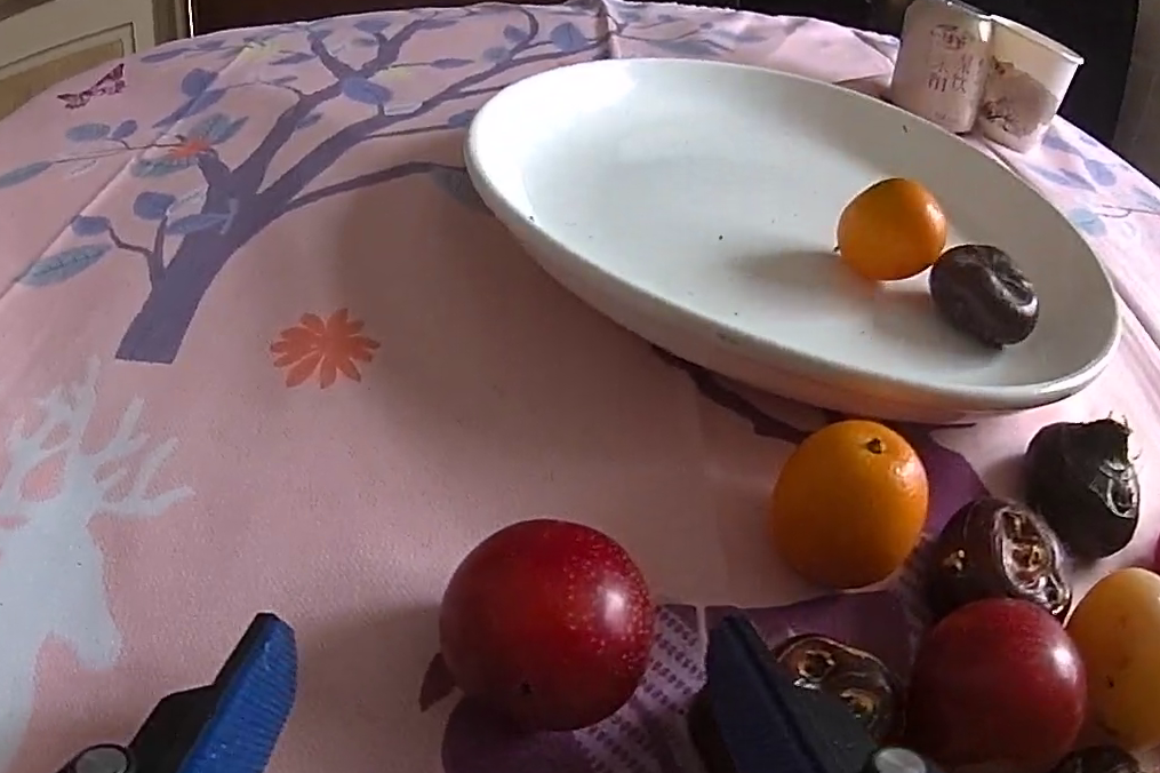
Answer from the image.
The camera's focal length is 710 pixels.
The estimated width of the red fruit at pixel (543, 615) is 3.8 centimetres.
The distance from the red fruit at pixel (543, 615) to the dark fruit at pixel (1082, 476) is 15.7 centimetres.
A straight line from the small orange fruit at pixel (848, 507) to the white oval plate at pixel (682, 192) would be 17.1 centimetres long.
